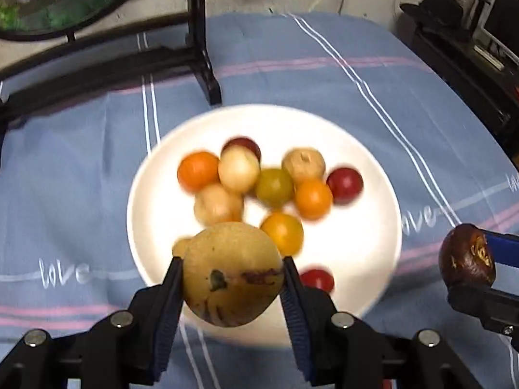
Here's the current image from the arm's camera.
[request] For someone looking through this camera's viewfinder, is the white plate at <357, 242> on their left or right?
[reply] right
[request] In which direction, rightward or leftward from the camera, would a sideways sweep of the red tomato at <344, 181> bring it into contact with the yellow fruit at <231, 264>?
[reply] leftward
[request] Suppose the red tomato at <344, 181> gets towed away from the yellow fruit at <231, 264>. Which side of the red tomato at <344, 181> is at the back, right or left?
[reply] left
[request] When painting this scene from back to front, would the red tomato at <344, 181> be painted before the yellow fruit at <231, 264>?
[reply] yes
